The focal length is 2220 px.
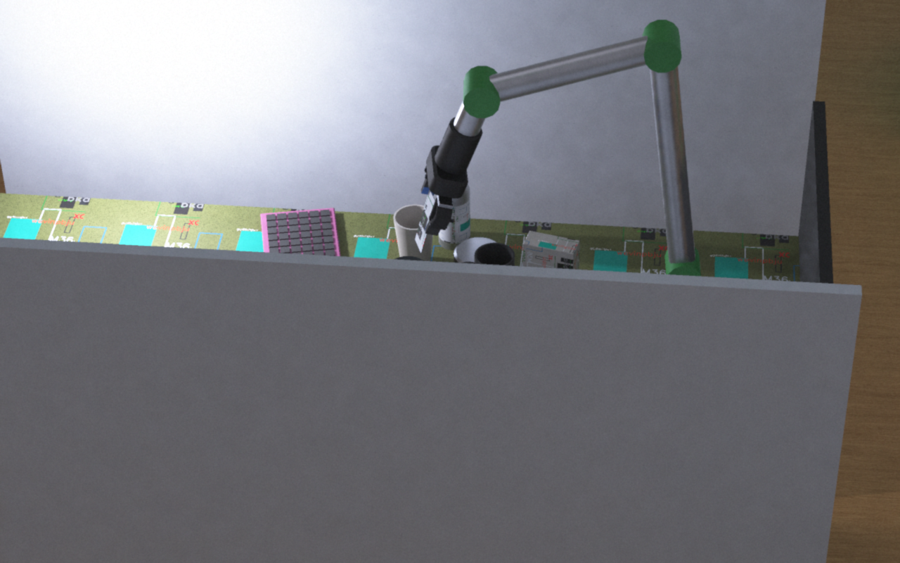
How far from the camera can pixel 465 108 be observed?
10.575 ft

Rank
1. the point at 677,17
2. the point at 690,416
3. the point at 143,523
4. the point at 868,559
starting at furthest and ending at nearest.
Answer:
the point at 868,559 > the point at 677,17 > the point at 143,523 > the point at 690,416

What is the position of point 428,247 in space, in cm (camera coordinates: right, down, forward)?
(-3.6, -5.8, 374.5)

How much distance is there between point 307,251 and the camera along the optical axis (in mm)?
3799

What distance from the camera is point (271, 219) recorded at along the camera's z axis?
3.87 meters

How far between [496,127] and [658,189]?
32.2 centimetres

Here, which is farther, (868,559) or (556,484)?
(868,559)

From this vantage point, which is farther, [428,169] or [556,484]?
[428,169]

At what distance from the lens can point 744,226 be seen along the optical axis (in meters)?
4.10

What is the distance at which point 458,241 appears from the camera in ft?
12.49

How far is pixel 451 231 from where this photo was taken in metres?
3.79

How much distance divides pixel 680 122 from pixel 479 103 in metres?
0.30

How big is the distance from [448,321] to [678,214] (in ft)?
1.85

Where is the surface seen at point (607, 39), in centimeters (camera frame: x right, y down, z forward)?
(27.6, -42.3, 387.8)

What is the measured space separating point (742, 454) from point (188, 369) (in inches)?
30.40

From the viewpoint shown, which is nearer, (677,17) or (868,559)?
(677,17)

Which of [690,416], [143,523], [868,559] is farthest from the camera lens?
[868,559]

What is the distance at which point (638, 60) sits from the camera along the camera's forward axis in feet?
10.47

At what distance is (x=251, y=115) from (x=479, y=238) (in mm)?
549

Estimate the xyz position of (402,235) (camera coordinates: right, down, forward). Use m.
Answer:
(-0.080, -0.077, 3.719)

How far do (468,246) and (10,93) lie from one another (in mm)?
944

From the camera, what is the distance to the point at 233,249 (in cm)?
383.0

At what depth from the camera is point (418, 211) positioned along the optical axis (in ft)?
12.33
